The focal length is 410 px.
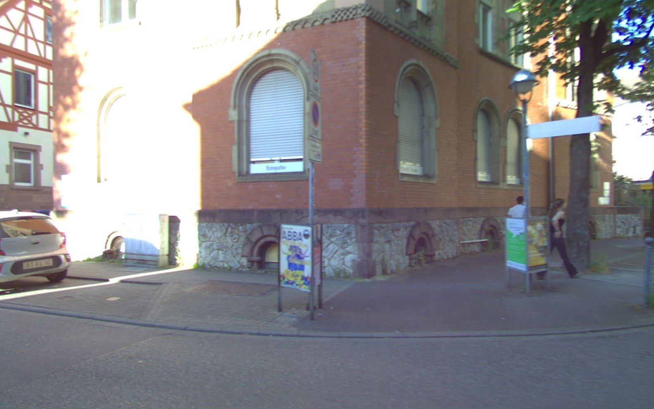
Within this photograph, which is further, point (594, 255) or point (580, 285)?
point (594, 255)

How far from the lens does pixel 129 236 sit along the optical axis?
388 inches

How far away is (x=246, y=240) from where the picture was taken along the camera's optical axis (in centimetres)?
907

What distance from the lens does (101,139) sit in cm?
1118

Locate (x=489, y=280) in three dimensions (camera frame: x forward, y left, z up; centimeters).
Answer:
(831, -320, -145)

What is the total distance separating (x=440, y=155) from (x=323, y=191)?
3802 millimetres

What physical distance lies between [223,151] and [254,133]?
0.83 metres

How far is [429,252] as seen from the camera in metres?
9.98

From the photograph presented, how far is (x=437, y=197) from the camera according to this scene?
10519 mm

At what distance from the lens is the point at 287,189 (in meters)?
8.81

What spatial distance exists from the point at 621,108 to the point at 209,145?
878cm

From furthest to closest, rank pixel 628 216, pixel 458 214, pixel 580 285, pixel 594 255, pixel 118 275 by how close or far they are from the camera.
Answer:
pixel 628 216 > pixel 458 214 > pixel 594 255 > pixel 118 275 > pixel 580 285

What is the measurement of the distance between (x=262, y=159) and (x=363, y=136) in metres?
2.48

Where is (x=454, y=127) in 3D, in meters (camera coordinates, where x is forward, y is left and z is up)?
(11.31, -3.44, 2.03)

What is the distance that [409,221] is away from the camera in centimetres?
928

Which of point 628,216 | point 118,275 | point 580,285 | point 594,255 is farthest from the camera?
point 628,216

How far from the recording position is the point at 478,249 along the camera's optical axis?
492 inches

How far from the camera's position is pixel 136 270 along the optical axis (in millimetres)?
9497

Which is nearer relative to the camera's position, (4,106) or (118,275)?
(118,275)

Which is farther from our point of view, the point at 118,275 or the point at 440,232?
the point at 440,232

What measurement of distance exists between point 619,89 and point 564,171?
600 centimetres

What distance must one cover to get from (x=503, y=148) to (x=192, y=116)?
1000cm

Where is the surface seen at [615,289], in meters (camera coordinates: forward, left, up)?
(7.40, -5.00, -1.44)
